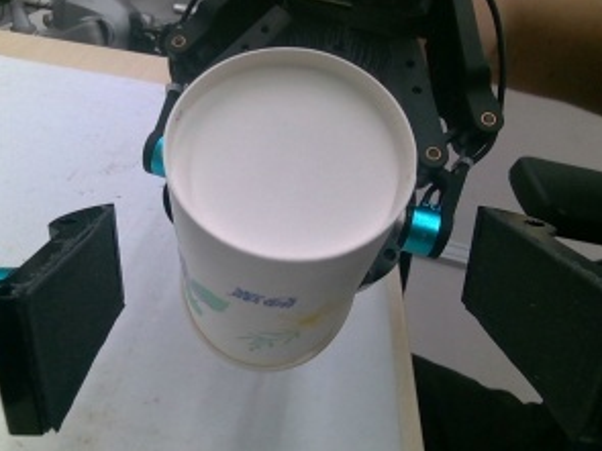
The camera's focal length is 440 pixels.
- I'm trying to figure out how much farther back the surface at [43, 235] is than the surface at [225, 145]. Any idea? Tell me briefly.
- By about 7.1 in.
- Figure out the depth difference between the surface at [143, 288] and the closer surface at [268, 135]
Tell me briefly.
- 6.5 in behind.
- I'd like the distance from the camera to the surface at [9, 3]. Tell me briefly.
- Somewhere near 79.5 in.
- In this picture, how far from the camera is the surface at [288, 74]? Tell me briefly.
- 3.9 in from the camera.
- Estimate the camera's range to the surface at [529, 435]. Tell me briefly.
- The depth is 13.5 in.
